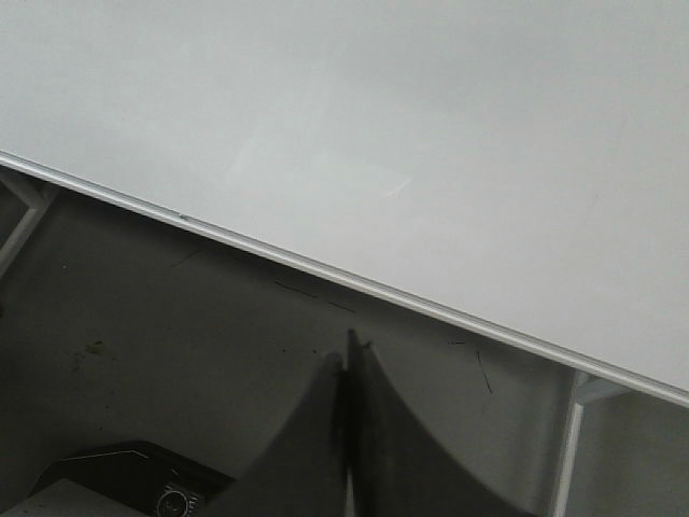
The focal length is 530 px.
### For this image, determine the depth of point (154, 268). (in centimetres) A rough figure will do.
Depth: 108 centimetres.

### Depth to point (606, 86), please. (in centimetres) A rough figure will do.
35 centimetres from the camera.

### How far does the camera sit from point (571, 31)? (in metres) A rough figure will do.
Somewhere near 0.34 metres.

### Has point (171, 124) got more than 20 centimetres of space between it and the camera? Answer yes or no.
Yes

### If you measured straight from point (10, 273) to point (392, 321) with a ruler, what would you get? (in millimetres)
Around 747 millimetres, point to point.

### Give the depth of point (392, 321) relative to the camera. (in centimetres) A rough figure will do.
It's 107 centimetres away.

